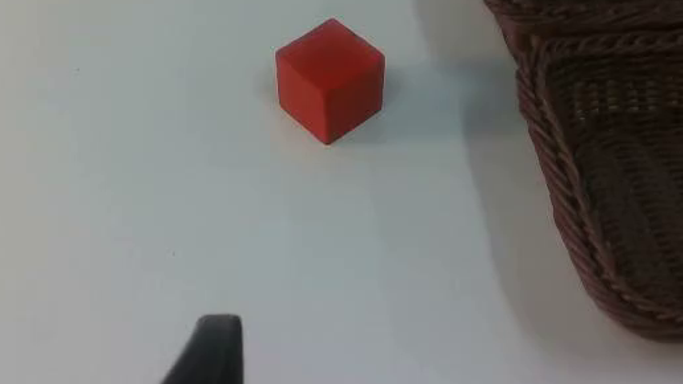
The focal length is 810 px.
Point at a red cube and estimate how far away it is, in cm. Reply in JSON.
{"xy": [331, 70], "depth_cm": 48.9}
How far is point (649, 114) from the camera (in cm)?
49.4
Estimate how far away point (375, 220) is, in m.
0.477
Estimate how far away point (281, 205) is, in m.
0.487
